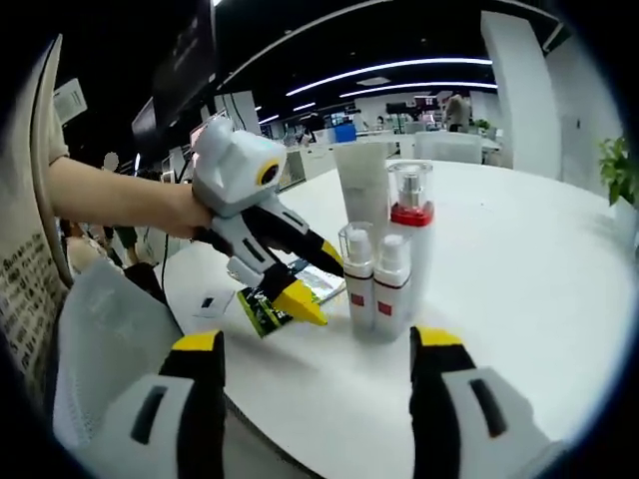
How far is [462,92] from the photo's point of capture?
10.708 ft

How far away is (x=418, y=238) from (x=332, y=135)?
3.070 meters

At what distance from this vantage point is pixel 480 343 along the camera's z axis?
0.488 ft

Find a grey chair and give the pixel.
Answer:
[100,329]

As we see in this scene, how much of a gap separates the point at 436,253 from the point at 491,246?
0.115 m

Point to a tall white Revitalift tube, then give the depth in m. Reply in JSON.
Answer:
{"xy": [361, 190], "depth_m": 0.191}

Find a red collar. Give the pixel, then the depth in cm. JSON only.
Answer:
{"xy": [409, 215], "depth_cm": 16.2}

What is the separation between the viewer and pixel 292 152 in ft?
11.272

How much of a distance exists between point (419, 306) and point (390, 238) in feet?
0.377

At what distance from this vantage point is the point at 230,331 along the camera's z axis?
0.247 metres

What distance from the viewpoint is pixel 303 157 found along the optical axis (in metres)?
3.072

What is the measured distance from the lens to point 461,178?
0.607 meters

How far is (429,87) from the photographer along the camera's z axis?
3705 mm

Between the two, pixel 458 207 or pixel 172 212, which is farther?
pixel 458 207

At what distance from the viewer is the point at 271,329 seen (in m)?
0.240

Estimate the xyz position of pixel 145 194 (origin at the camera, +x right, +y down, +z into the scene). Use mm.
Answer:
(-170, -44, 152)

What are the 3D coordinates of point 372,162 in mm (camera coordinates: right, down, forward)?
(49, -67, 172)

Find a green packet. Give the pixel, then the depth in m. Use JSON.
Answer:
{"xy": [262, 307], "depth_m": 0.278}

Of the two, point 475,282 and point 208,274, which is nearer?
point 475,282

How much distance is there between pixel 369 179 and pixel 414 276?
0.329ft

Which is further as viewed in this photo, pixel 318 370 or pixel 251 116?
pixel 251 116

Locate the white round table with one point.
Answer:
(519, 299)
